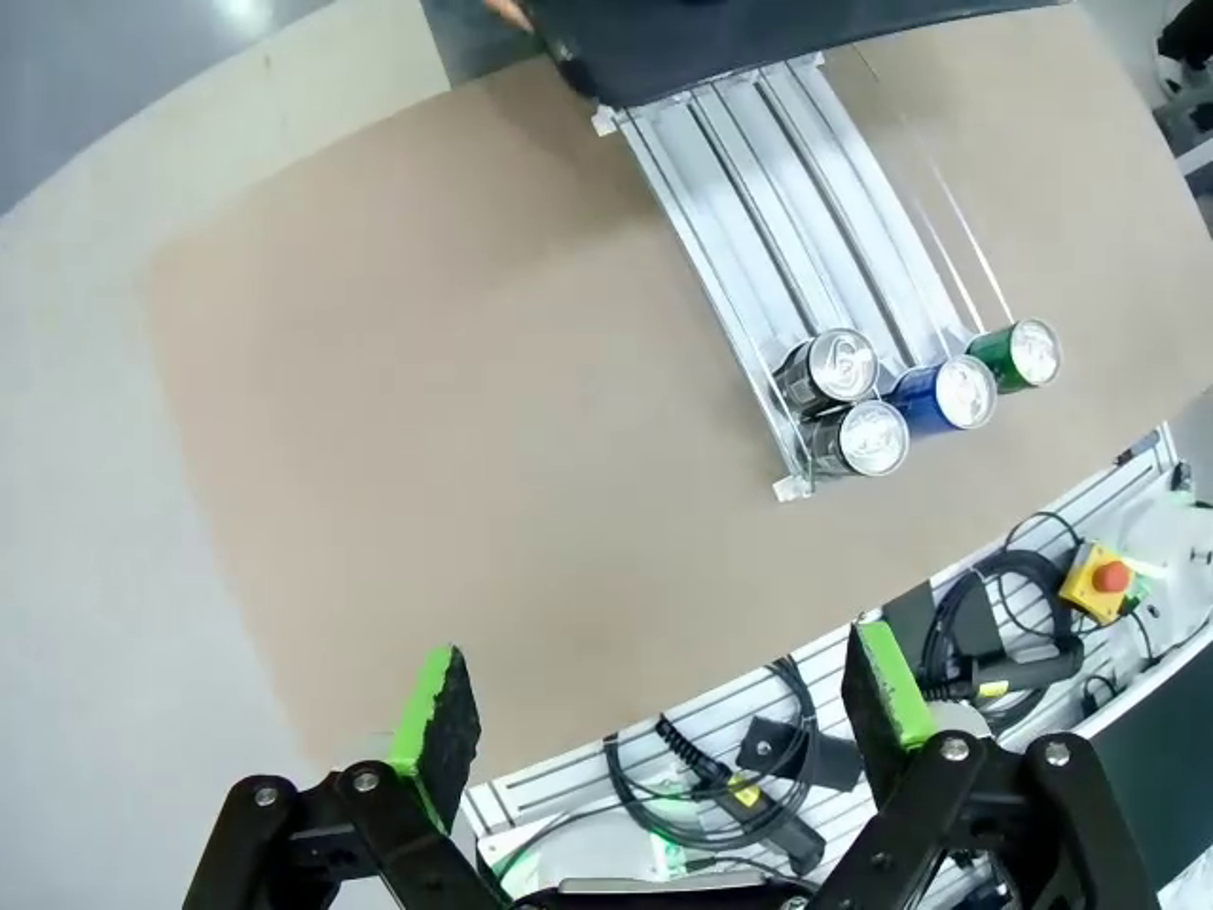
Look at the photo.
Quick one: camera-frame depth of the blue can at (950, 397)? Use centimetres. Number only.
44.0
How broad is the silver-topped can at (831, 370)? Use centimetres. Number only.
4.8
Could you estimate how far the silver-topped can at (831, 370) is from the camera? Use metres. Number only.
0.451
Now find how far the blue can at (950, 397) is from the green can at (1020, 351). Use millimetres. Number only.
75
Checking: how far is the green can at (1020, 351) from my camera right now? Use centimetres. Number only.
44.1
